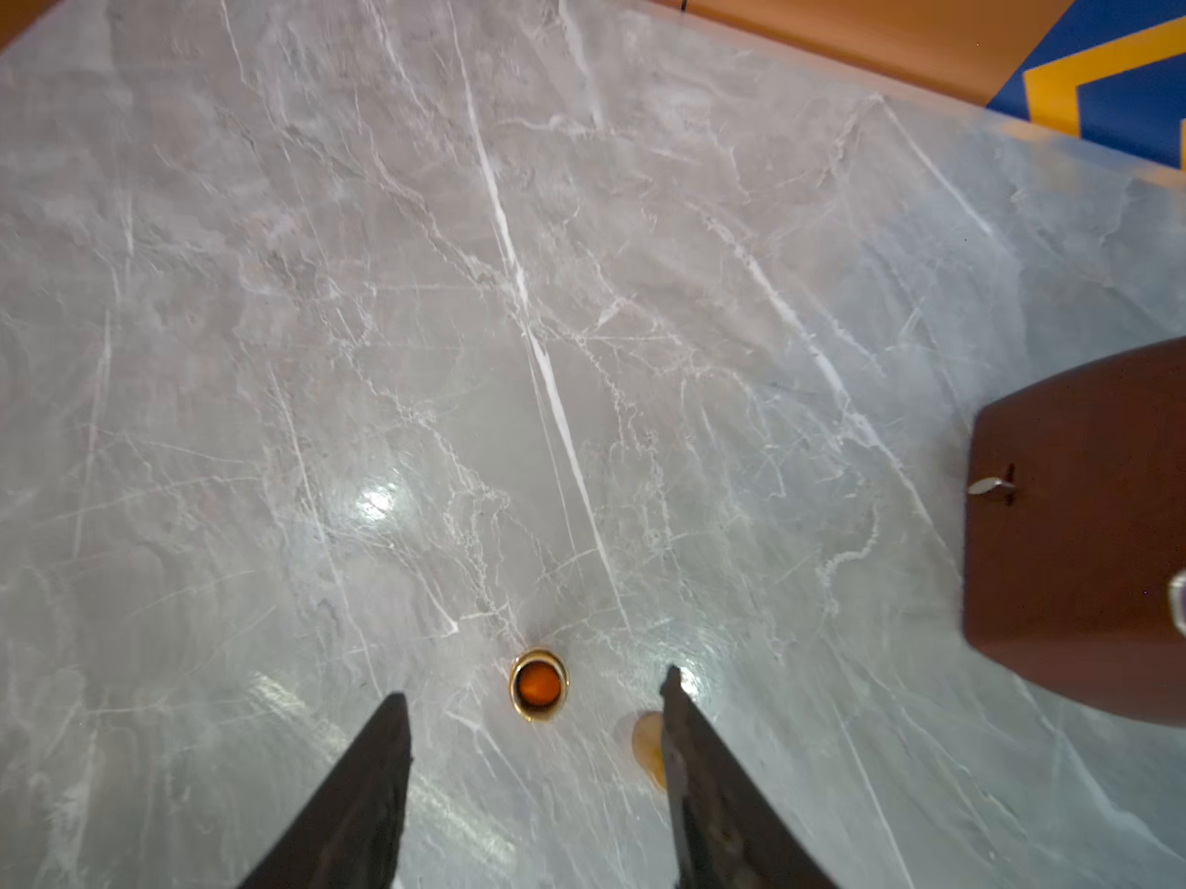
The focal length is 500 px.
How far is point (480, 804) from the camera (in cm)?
18.1
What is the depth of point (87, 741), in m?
0.191
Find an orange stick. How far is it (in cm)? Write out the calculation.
Pixel: (539, 684)
Opposite edges: (509, 685), (568, 685)
Span in pixels = 568 - 509 = 59 px
Physical span ≈ 1.7 cm
Distance = focal length * physical span / span in pixels = 500 * 1.7 / 59 = 14.4 cm
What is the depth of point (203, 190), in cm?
27.9
